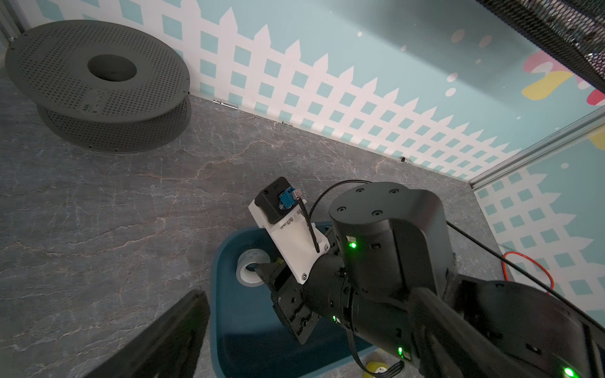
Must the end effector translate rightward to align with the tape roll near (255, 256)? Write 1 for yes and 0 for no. 0
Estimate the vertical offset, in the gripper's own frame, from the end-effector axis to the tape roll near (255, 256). down 5.6 in
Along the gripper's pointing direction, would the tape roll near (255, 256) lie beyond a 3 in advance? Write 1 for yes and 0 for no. 1
